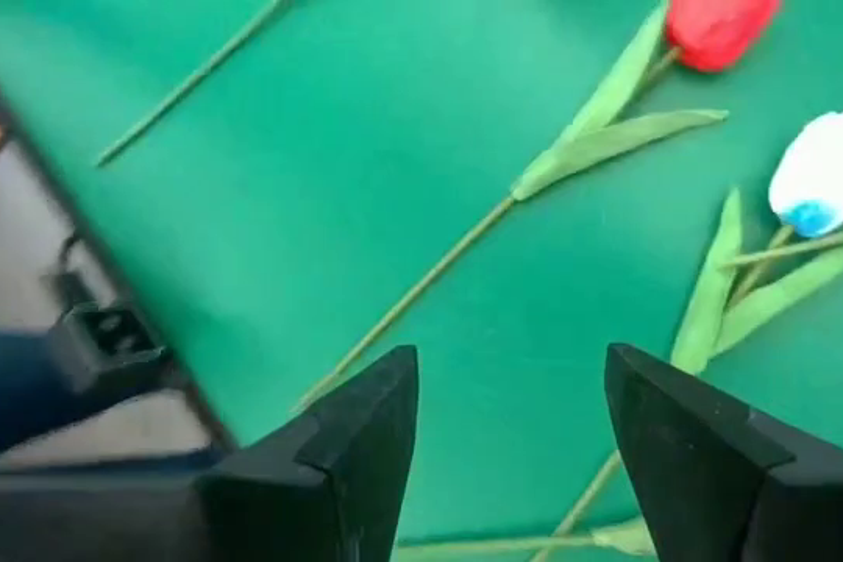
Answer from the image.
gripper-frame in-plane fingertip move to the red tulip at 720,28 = right: 0.10 m, up: 0.08 m
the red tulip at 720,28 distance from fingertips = 0.20 m
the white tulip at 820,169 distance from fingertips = 0.18 m
